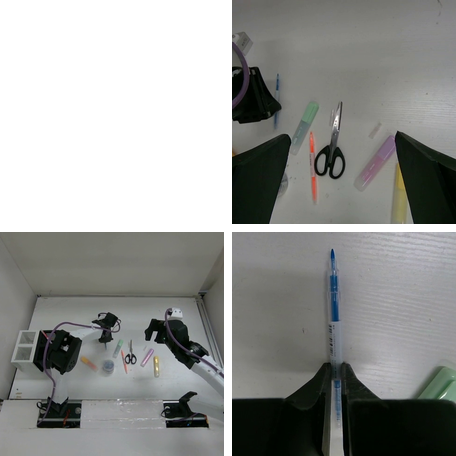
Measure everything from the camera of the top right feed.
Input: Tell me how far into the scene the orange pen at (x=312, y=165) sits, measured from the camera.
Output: 0.381 meters
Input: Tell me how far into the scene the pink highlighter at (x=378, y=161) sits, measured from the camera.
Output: 0.338 meters
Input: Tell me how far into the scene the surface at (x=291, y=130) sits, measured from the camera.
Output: 0.417 meters
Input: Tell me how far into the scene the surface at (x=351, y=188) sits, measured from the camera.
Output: 0.353 meters
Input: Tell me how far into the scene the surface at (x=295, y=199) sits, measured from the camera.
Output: 0.380 meters
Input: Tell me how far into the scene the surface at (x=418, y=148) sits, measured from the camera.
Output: 0.104 meters
